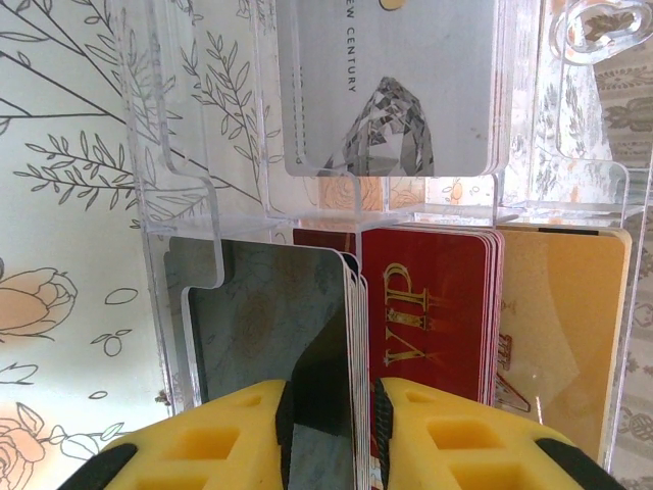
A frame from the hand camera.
Q: Poking the orange-tan card at (560, 327) so it drifts away from the pale grey card at (398, 92): right or left side, as the camera sees it?
A) right
B) left
A: B
Q: Suppose the image were accidentally flipped top-to-bottom. On which side of centre would the credit cards at (449, 337) then be, left or right?
A) left
B) right
A: B
Q: Sliding the camera sideways to get the orange-tan card at (560, 327) out of the shot quickest, which way should it move, right or left?
A) right
B) left
A: B
Q: Suppose the credit cards at (449, 337) gets flicked horizontally so it leaves the picture as soon as possible. Does it go left or right?
A) left
B) right
A: B
